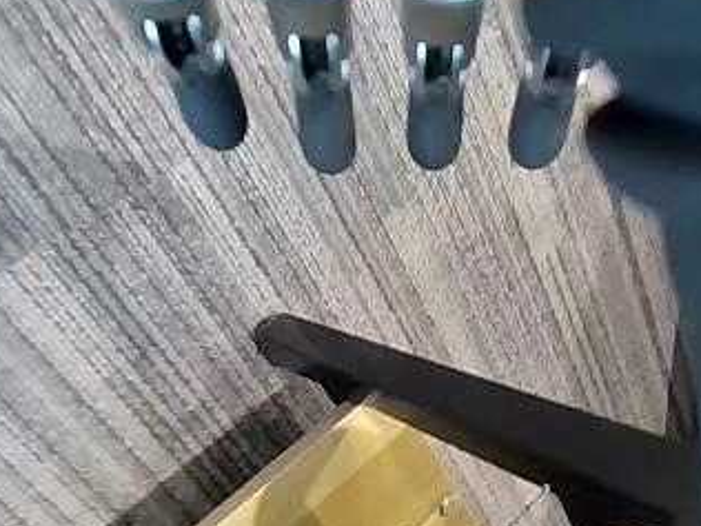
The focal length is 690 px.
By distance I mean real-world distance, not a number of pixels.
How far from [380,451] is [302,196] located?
18.2 cm

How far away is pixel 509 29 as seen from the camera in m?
0.552

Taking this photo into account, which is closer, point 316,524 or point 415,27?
point 415,27

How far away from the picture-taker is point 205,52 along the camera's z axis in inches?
5.35

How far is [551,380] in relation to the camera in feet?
2.003

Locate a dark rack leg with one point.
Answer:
(484,418)

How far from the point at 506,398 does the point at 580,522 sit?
55mm

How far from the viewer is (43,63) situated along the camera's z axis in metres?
0.389

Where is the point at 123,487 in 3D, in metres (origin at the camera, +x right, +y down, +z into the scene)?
(-0.136, 0.133, 0.407)

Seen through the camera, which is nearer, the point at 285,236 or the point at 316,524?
the point at 316,524

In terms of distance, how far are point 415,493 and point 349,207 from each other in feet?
0.665

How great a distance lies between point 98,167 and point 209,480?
194 millimetres

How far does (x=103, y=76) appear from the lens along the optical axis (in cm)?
40.4

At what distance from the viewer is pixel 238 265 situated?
444 mm

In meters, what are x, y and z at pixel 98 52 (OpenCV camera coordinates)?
(-0.129, -0.105, 0.402)

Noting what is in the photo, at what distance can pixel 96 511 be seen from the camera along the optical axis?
400 millimetres

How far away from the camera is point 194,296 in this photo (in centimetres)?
42.9
